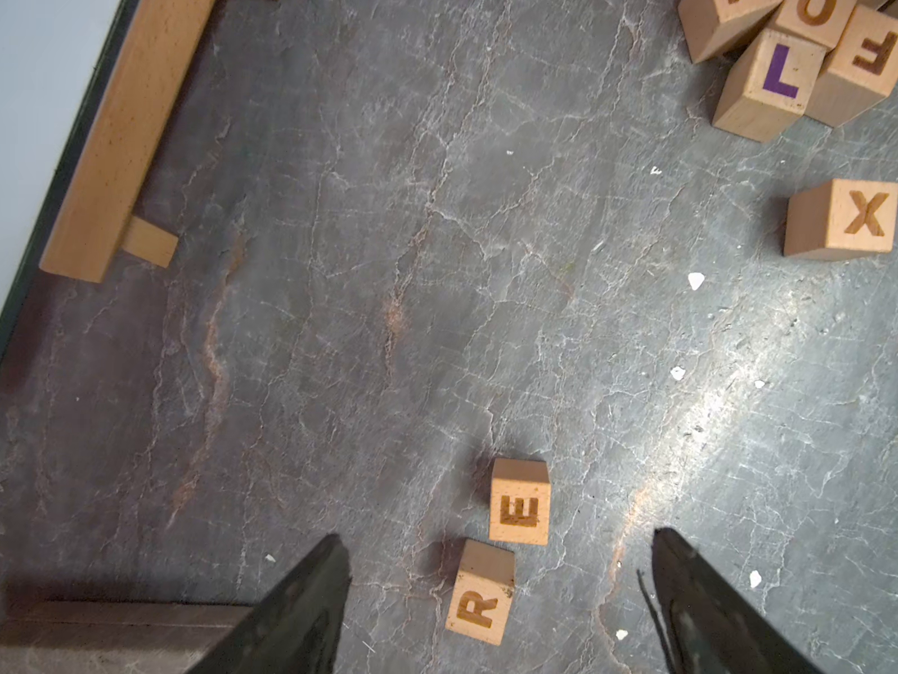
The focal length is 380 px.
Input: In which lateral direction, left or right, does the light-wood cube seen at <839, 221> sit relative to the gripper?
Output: Right
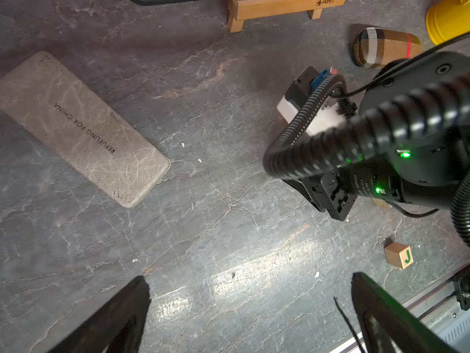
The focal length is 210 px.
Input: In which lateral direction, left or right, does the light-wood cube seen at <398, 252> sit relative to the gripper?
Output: Right
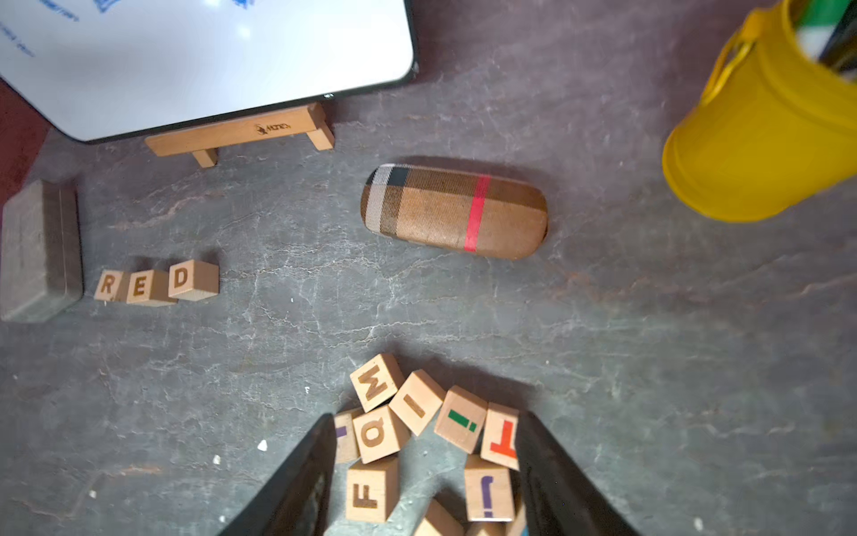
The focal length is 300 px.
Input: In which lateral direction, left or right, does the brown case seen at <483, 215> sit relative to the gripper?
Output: Right
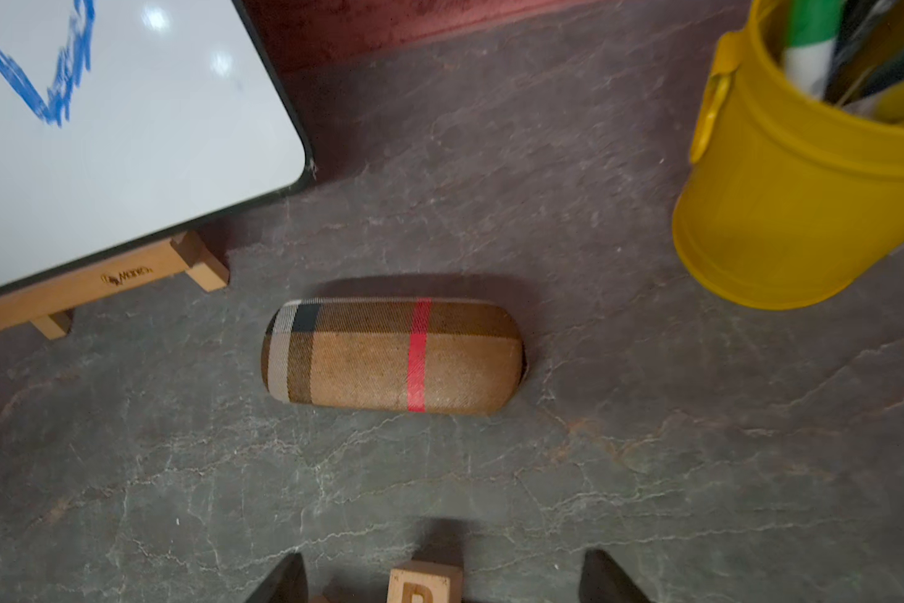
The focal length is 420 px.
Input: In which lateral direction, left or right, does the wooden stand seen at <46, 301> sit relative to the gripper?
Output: Left
